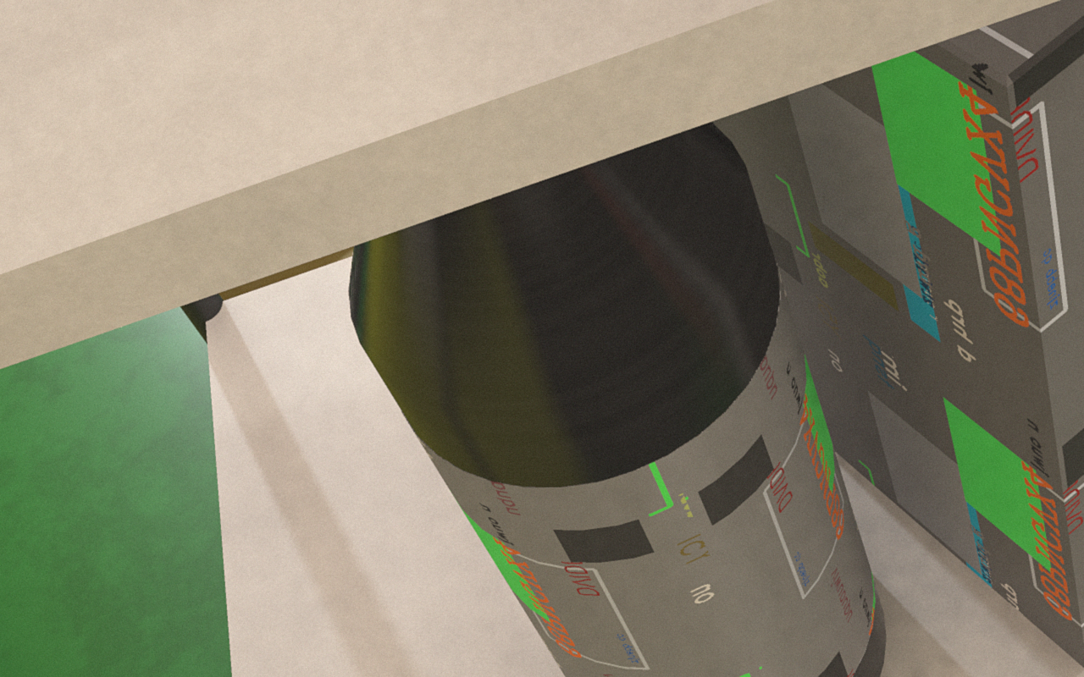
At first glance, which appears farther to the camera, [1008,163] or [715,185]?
[715,185]

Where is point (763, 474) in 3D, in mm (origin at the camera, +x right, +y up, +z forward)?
(34, -21, 279)

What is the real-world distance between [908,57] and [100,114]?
0.105 m

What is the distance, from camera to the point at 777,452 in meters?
0.280

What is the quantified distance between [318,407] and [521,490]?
0.574 ft

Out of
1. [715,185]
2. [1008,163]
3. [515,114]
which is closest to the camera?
[515,114]

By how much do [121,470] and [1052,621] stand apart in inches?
18.79

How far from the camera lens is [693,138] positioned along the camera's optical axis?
0.256 metres

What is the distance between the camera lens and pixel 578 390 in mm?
247

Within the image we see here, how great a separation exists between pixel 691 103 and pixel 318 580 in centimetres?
24.1

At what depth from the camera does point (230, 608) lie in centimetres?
40.6

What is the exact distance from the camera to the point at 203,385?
749mm

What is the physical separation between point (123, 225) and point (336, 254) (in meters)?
0.584

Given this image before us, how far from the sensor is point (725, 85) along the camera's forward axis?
0.601ft

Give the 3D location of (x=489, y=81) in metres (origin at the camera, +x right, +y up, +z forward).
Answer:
(-0.005, 0.026, 0.181)

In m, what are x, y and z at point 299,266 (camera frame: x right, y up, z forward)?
(-0.102, 0.030, 0.764)

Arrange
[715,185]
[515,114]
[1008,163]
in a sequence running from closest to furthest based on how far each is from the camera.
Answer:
[515,114], [1008,163], [715,185]

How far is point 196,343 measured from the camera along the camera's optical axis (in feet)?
2.510

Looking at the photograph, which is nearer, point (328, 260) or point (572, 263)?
point (572, 263)

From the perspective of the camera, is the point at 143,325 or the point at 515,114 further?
the point at 143,325

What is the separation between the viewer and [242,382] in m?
0.446

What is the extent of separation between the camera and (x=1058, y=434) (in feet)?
0.914

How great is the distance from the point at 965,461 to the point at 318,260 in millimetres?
479
